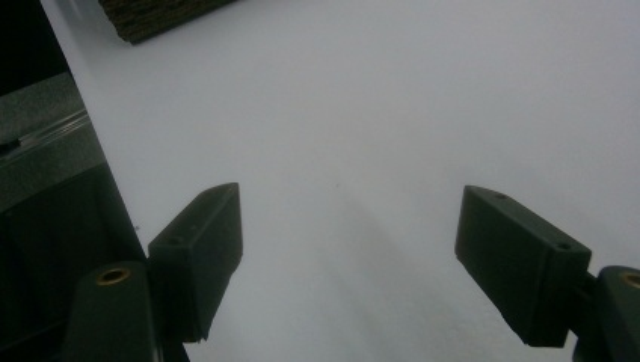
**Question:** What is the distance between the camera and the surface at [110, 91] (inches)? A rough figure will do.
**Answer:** 12 in

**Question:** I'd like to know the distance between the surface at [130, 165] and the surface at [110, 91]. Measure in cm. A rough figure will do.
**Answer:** 10 cm

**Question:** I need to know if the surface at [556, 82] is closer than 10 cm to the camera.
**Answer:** nope

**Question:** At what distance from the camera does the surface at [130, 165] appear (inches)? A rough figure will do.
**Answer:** 10 in

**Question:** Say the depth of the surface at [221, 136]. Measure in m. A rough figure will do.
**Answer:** 0.26 m

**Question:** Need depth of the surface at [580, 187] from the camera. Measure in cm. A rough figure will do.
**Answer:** 20 cm

